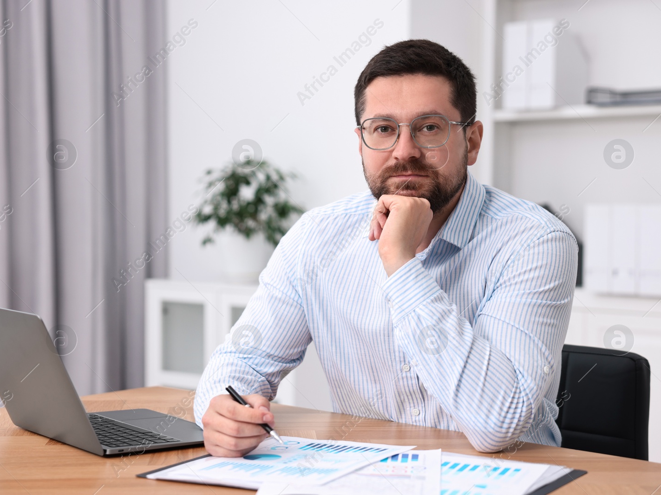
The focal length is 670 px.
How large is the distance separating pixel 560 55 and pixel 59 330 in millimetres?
2351

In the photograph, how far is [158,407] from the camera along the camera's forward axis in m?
1.28

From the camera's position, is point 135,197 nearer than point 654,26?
No

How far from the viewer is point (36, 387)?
997 mm

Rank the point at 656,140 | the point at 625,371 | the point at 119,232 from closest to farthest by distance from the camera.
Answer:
the point at 625,371 < the point at 656,140 < the point at 119,232

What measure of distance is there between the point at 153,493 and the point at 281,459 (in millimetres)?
186

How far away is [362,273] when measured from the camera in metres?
1.36

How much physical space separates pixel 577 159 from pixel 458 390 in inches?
82.8

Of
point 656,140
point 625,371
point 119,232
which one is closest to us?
point 625,371

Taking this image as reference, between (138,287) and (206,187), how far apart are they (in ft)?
2.35

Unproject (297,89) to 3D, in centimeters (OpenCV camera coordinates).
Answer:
(-15, -71, 300)

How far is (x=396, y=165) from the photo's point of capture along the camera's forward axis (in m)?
1.28

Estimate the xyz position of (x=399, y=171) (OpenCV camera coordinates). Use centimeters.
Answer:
(13, -15, 129)

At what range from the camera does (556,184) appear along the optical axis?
115 inches

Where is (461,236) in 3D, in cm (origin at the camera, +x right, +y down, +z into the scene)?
(25, -2, 130)

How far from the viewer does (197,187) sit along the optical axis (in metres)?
3.35

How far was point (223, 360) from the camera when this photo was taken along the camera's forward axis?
1.26 m

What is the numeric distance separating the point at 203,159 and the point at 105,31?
0.73 meters

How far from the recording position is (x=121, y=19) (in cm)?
317

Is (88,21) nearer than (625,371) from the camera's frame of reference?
No

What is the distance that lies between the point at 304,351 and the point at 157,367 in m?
1.86

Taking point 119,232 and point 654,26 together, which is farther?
point 119,232

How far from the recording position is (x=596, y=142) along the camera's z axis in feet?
9.18
